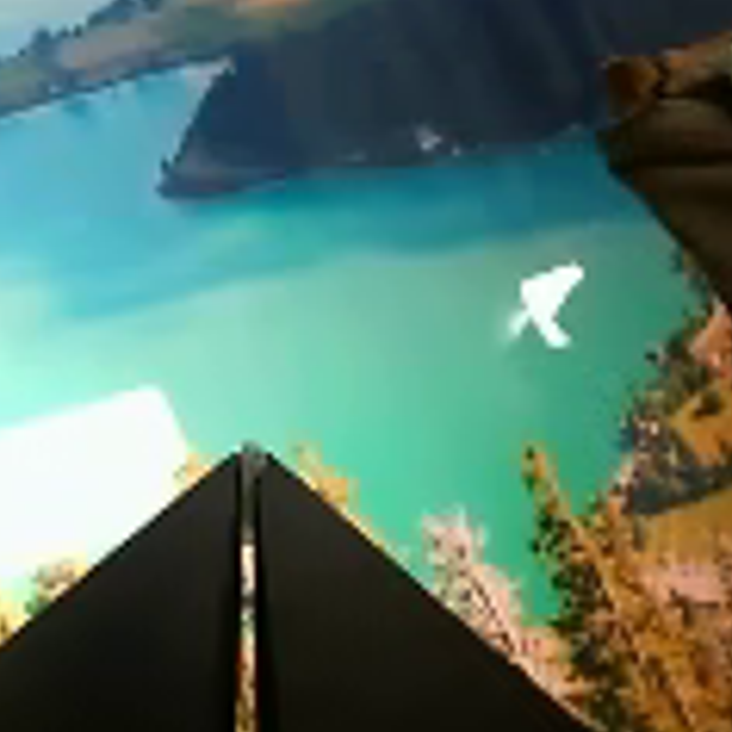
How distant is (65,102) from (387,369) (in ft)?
0.618

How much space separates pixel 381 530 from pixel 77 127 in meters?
0.221

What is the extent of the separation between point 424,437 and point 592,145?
0.216 meters

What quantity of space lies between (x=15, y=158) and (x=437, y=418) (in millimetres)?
222

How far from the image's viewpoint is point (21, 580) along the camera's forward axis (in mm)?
561

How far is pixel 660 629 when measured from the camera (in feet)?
2.313

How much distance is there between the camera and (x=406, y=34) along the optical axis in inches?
30.01

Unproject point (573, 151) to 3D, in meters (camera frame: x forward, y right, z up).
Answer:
(0.792, 0.109, 0.113)

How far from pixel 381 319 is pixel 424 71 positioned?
14.8 centimetres

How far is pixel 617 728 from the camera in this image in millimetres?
676

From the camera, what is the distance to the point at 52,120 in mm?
640

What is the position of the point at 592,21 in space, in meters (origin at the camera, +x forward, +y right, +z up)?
(0.837, 0.126, 0.193)

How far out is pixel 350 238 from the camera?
699 mm

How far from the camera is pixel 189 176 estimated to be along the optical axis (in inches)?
26.22

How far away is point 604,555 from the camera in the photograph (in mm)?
704

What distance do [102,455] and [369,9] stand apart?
0.956 feet

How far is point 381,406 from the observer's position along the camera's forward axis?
2.209 ft

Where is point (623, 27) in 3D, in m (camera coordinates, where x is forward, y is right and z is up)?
(0.848, 0.145, 0.191)
